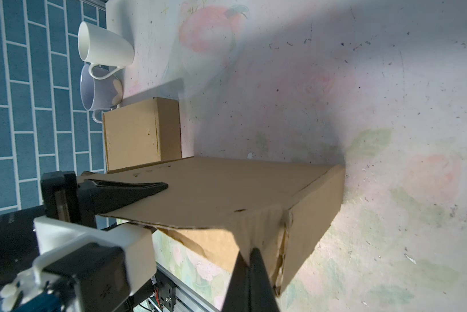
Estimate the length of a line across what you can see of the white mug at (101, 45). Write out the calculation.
Actual span ≈ 10.6 cm
Edges: (80, 58), (118, 35)
Span in the image = sqrt((118 - 80)^2 + (58 - 35)^2) = 44 px
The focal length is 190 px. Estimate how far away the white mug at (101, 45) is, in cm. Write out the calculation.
Depth = focal length * actual span / span in the image = 190 * 10.6 / 44 = 45.8 cm
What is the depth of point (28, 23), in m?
0.533
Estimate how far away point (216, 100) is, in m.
0.361
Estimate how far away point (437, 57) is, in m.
0.188
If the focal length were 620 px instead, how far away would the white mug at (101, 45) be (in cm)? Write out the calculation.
Depth = focal length * actual span / span in the image = 620 * 10.6 / 44 = 149.4 cm
